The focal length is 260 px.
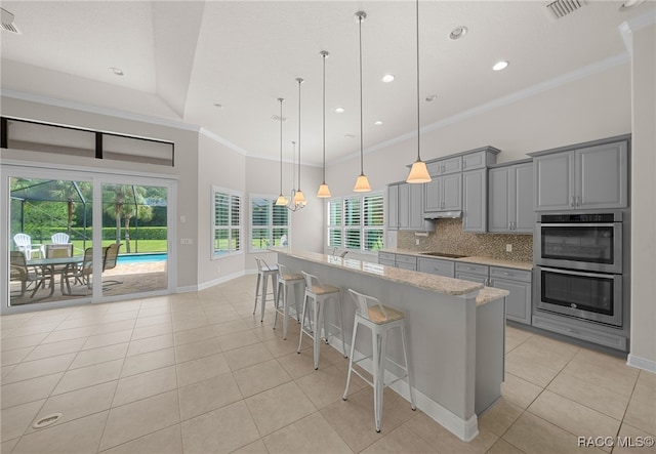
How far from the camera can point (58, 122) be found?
14.1 feet

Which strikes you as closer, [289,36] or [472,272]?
[289,36]

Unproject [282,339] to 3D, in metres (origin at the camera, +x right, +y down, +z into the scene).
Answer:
(-0.59, 1.46, 3.30)

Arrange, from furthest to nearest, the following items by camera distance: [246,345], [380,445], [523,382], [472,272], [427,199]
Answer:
[427,199] → [472,272] → [246,345] → [523,382] → [380,445]

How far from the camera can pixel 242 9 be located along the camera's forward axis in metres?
2.40

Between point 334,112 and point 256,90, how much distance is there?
4.61 feet

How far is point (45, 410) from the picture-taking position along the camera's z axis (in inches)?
80.2

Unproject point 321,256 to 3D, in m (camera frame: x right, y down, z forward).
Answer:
(-0.09, 0.40, 3.44)

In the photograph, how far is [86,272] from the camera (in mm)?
4645

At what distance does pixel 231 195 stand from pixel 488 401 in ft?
20.7

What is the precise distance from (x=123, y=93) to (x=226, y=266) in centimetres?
399

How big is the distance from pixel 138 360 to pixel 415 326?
2938mm

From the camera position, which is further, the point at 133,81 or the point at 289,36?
the point at 133,81

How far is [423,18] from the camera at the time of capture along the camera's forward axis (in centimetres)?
249

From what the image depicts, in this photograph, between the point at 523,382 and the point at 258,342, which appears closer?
the point at 523,382

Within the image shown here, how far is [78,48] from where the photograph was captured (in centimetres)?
320

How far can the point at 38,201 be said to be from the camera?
4273 millimetres

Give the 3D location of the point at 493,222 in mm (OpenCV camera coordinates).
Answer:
(2556, -63, 3939)

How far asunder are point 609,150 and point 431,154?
267cm

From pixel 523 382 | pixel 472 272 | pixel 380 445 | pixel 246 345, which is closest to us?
pixel 380 445

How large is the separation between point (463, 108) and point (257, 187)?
536 cm

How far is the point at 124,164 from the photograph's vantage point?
480cm

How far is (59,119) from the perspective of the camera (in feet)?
14.1
